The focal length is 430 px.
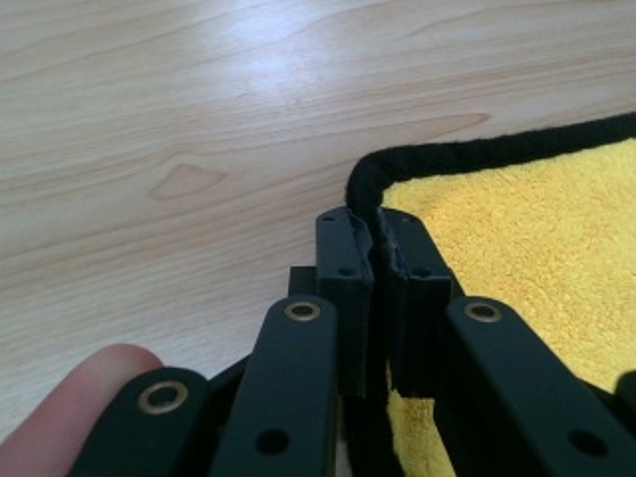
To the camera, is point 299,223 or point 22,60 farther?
point 22,60

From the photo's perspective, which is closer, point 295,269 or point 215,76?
point 295,269

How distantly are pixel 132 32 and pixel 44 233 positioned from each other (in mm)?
84

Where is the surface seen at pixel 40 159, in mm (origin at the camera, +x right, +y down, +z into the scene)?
(-80, -23, 125)

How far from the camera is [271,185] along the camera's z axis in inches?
5.02

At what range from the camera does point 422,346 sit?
0.262 ft

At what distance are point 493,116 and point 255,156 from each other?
0.085m

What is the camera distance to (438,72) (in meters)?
0.159

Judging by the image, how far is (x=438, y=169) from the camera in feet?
0.404

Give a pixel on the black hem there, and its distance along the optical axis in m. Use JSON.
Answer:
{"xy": [376, 259], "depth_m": 0.094}

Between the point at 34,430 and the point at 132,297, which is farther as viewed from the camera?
the point at 132,297

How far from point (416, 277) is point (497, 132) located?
0.304 ft

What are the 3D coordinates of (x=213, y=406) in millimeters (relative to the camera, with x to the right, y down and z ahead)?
(-15, 24, 62)

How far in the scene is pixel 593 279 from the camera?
120 mm

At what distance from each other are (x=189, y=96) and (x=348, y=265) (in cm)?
9.3

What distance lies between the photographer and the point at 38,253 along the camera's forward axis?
111 mm

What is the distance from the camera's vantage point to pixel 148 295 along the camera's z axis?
0.108 meters

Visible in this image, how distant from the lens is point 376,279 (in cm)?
9.3
